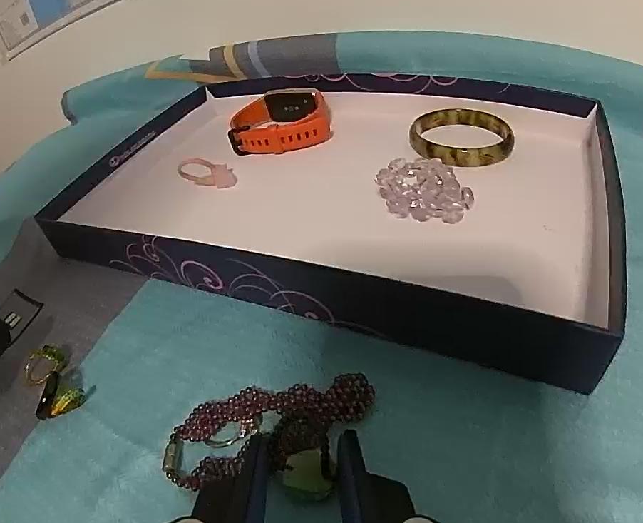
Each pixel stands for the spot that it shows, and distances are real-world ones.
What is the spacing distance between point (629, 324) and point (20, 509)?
247 mm

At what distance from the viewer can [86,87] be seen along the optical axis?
50.6 centimetres

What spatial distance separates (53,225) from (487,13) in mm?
335

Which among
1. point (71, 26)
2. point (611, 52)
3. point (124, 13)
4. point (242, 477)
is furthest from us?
point (71, 26)

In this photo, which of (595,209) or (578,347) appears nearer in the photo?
(578,347)

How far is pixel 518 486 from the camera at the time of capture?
10.3cm

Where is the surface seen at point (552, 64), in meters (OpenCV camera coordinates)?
(0.168, -0.152, 0.267)

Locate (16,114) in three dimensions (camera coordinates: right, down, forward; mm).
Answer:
(-581, -319, 671)

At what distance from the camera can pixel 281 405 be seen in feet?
0.451

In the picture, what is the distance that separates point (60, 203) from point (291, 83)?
182 mm

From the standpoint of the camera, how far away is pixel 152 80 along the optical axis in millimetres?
449

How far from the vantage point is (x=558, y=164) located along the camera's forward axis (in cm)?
21.7

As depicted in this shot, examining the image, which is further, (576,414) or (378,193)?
(378,193)

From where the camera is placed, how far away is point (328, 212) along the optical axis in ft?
0.700

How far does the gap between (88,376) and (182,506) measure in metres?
0.082

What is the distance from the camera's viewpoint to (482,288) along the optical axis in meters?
0.161

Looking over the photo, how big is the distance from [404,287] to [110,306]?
5.79 inches

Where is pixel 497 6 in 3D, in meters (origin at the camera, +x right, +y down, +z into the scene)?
(0.133, -0.201, 0.276)

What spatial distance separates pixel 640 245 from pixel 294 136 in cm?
20.0

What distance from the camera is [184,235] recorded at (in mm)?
225

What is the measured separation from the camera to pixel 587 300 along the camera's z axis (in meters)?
0.146

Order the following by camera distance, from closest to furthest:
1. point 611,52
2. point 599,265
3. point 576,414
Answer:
1. point 576,414
2. point 599,265
3. point 611,52

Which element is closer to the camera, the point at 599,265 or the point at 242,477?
the point at 242,477
